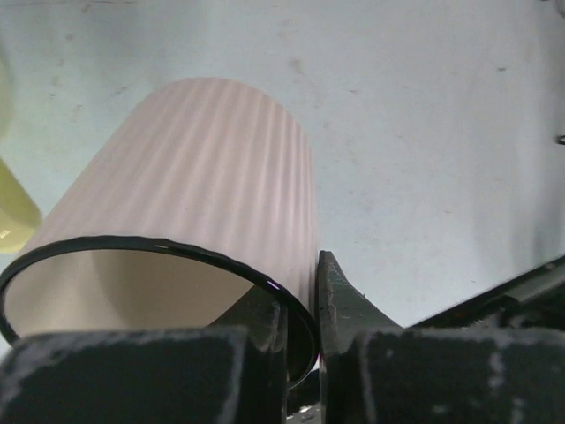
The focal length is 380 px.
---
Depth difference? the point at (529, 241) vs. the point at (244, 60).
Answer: approximately 177mm
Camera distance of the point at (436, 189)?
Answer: approximately 369mm
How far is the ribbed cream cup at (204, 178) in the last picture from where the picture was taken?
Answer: approximately 100mm
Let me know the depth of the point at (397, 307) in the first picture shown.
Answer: approximately 379mm
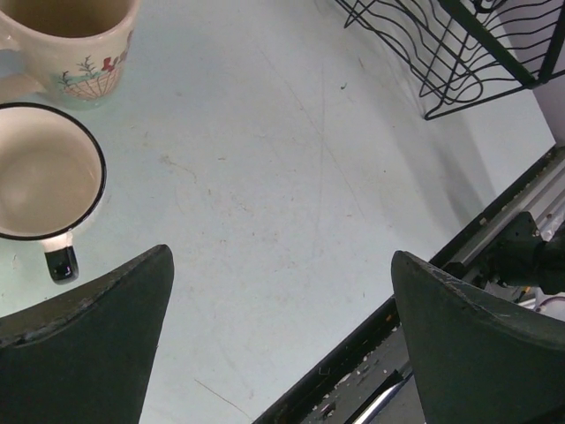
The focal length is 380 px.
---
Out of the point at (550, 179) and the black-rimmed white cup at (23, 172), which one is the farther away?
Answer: the point at (550, 179)
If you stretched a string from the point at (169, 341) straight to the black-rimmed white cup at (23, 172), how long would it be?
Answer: approximately 192mm
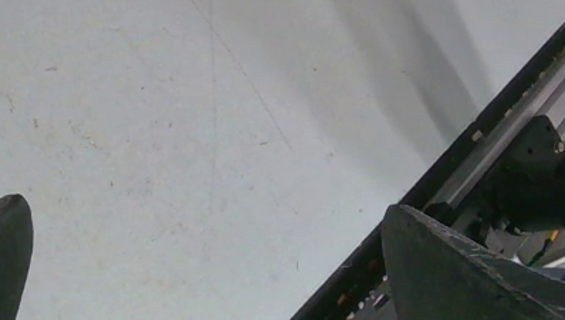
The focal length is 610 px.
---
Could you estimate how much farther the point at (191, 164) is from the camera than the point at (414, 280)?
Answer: approximately 297mm
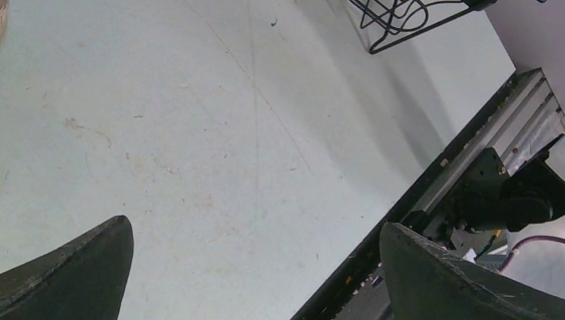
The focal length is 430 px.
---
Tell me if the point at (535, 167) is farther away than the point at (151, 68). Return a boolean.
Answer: true
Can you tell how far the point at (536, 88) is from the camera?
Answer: approximately 717mm
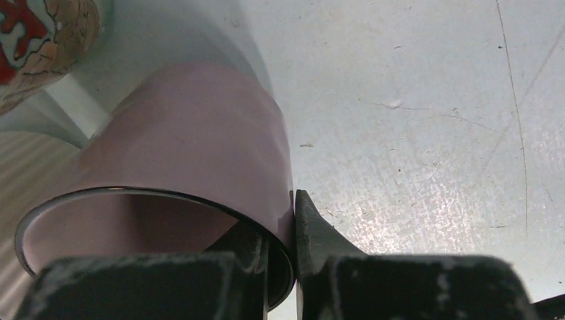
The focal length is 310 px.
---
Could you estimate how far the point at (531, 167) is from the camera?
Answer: approximately 199mm
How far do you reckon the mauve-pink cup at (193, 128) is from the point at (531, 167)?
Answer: approximately 218mm
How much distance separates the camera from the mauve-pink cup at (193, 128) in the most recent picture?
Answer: approximately 99mm
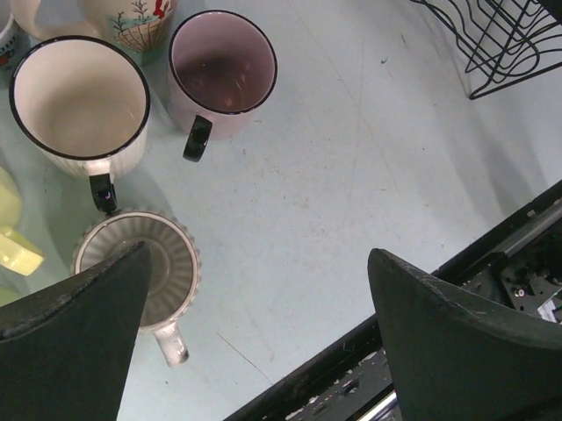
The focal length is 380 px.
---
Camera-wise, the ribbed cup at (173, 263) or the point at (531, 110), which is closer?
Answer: the ribbed cup at (173, 263)
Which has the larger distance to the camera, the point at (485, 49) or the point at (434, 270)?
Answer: the point at (485, 49)
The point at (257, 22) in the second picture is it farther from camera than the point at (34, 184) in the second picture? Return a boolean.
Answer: true
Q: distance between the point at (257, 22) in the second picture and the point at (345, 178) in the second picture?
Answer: approximately 205mm
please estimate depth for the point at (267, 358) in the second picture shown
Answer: approximately 389mm
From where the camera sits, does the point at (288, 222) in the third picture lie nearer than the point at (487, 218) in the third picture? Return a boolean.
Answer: true
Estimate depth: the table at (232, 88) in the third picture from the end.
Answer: approximately 433mm
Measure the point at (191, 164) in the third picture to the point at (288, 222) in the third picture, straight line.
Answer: approximately 90mm
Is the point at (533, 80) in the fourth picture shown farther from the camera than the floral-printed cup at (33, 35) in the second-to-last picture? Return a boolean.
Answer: true
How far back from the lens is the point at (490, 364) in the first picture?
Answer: approximately 31mm
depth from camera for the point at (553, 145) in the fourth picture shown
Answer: approximately 451mm
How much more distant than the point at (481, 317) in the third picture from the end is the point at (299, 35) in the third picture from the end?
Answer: approximately 407mm
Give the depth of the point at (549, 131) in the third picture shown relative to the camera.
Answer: approximately 638mm
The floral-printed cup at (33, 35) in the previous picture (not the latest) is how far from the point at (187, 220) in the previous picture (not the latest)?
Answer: approximately 88mm
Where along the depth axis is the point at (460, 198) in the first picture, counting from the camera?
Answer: approximately 385mm
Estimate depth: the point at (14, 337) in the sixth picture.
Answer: approximately 66mm
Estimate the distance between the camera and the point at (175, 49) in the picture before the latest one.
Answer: approximately 157mm
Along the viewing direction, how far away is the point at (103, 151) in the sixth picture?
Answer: approximately 259mm
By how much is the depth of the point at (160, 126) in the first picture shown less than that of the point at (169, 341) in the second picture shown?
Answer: 233mm
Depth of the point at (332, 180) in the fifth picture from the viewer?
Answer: approximately 199mm
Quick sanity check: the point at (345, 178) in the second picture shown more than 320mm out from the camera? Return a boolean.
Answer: true
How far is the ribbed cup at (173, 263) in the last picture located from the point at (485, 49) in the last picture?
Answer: approximately 506mm
